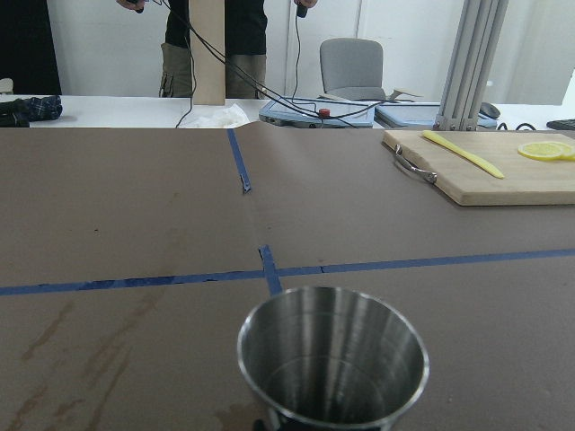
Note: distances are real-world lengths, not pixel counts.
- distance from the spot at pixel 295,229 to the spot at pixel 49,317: 21 cm
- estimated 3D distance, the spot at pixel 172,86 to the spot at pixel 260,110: 62 cm
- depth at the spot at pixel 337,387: 18 cm
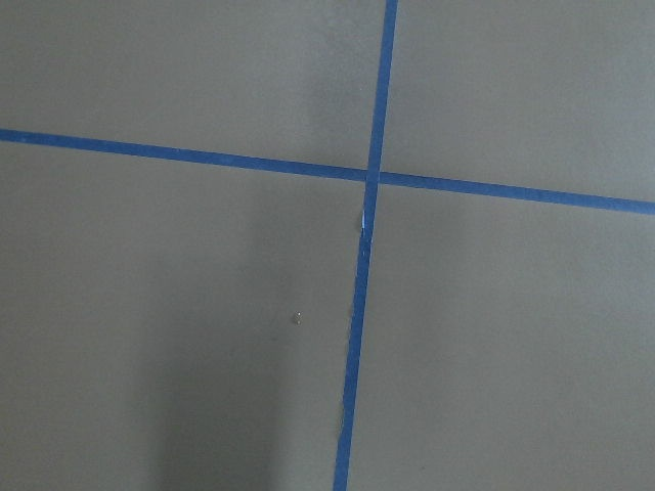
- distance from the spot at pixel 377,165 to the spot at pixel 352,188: 3 cm
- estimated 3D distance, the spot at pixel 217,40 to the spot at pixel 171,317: 24 cm
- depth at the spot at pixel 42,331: 37 cm
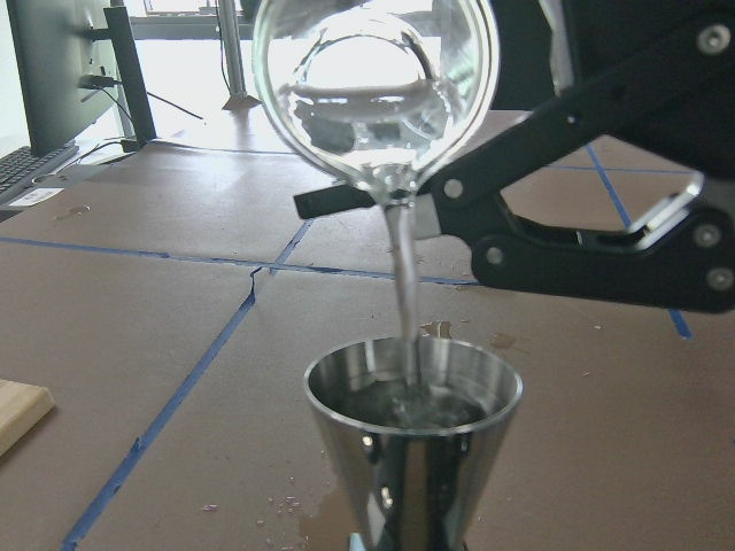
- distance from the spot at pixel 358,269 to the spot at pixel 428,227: 45 cm
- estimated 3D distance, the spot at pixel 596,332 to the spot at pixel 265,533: 32 cm
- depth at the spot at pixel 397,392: 15 cm
